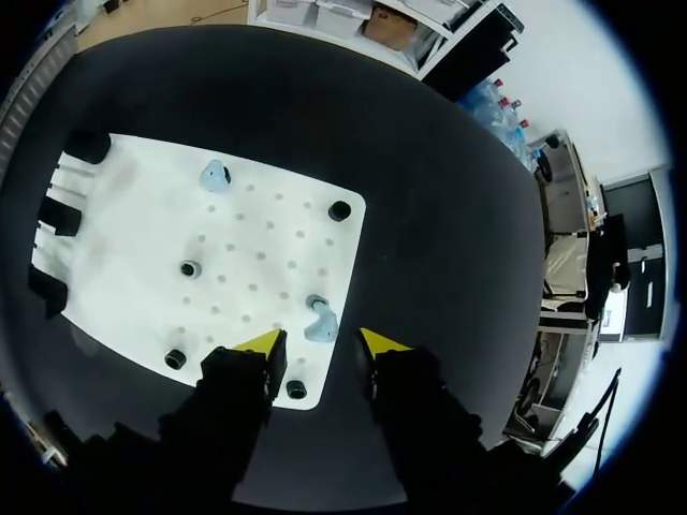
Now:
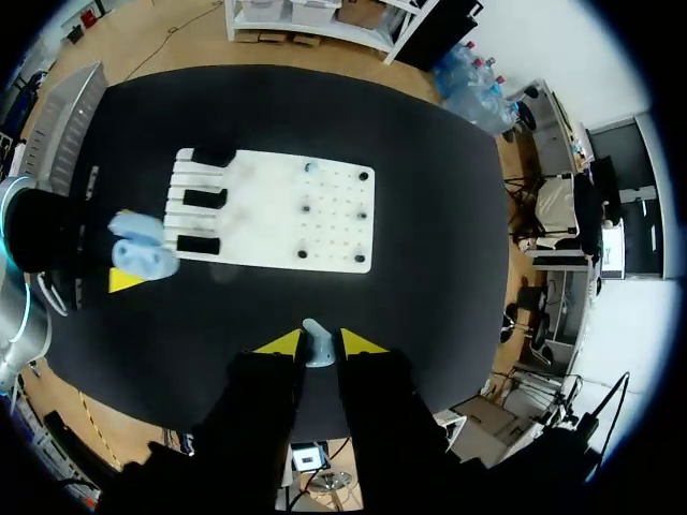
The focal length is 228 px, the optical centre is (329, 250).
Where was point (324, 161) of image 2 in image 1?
[262, 168]
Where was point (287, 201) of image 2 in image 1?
[169, 240]
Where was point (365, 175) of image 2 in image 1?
[344, 209]
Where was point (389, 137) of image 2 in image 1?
[403, 146]
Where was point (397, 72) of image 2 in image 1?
hidden
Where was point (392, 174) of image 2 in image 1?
[400, 215]
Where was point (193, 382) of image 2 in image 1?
out of view
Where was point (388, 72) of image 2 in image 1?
hidden
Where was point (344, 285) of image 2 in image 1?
hidden
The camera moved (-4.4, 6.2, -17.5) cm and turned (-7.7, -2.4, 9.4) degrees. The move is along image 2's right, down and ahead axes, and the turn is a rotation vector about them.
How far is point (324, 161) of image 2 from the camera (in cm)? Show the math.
Match in image 1: (262, 168)
Lens distortion: too large to triangulate
Depth ~ 30.9 cm
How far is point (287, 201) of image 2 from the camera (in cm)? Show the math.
Match in image 1: (169, 240)
Lens distortion: too large to triangulate
Depth ~ 29.5 cm
